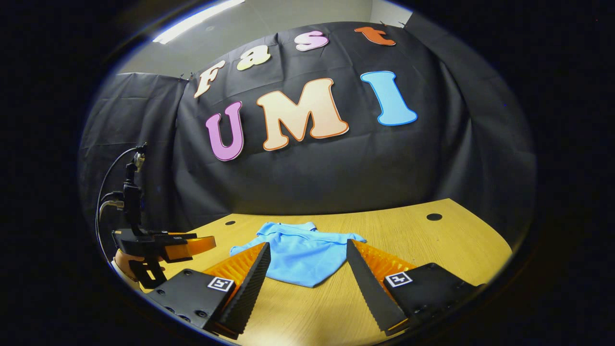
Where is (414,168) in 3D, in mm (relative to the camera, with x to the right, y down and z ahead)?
(400, -39, 473)

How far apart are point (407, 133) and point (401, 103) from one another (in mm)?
140

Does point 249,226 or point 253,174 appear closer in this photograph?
point 249,226

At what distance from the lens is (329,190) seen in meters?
0.585

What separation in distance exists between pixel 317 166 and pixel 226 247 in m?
0.466

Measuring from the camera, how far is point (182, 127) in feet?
2.425

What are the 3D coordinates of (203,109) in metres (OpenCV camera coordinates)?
(-0.629, -0.464, 0.680)

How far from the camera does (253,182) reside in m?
0.675

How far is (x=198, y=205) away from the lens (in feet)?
2.513

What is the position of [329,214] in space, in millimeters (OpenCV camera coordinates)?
(91, 170, 611)

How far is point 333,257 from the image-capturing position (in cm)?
30.4

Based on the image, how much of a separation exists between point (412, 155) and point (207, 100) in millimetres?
1103

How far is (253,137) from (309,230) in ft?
1.613

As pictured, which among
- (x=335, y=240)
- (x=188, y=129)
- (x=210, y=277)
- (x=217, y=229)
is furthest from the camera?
(x=188, y=129)

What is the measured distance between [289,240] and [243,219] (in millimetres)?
365

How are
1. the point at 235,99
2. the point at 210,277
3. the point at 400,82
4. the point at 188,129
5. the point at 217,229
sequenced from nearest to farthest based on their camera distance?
the point at 210,277, the point at 400,82, the point at 217,229, the point at 235,99, the point at 188,129

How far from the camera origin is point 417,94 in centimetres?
41.4

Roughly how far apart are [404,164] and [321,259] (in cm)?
45.6

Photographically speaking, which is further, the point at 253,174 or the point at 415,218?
the point at 253,174

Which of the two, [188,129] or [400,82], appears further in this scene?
[188,129]

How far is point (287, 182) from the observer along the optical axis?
631mm

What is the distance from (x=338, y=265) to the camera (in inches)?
10.60

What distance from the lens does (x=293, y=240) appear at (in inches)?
15.94
